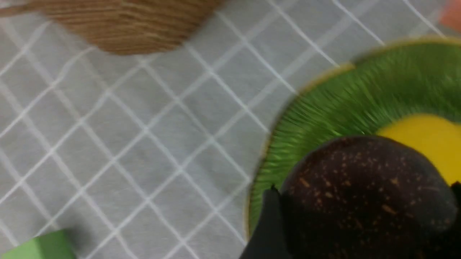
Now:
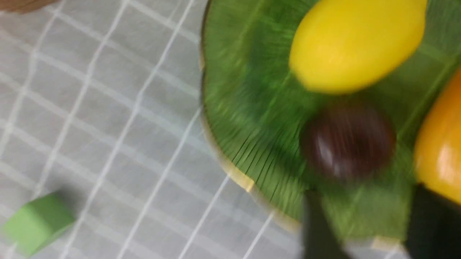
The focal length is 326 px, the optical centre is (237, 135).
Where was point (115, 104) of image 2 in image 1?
[162, 159]
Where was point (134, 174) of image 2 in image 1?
[154, 234]
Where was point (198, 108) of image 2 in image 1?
[240, 187]
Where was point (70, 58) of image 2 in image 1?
[137, 106]
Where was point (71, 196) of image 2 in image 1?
[80, 238]
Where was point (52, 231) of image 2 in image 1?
out of view
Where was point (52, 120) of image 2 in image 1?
[95, 156]
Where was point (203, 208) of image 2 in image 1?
out of view
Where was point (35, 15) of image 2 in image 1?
[120, 60]
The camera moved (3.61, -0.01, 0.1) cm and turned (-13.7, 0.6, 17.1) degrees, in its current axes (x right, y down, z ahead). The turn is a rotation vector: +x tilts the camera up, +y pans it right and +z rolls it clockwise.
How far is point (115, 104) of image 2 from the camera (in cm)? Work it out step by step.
In image 1: (162, 159)
Lens distortion: small
Without the rotation = (162, 159) rotated by (13.7, -0.6, -17.1) degrees = (157, 103)
Disparity in x = 157 - 115 = 42 px
Pixels from centre = 157 - 237 = -80 px
Depth = (focal length × move right - pixels from centre × move ahead) / disparity = (326 × 3.61 - (-80) × 0.1) / 42 = (1176.86 - (-8)) / 42 = 1184.86 / 42 = 28.2 cm
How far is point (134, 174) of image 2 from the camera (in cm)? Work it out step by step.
In image 1: (154, 234)
Lens distortion: small
Without the rotation = (154, 234) rotated by (13.7, -0.6, -17.1) degrees = (175, 174)
Disparity in x = 175 - 134 = 41 px
Pixels from centre = 175 - 237 = -62 px
Depth = (focal length × move right - pixels from centre × move ahead) / disparity = (326 × 3.61 - (-62) × 0.1) / 41 = (1176.86 - (-6.2)) / 41 = 1183.06 / 41 = 28.9 cm
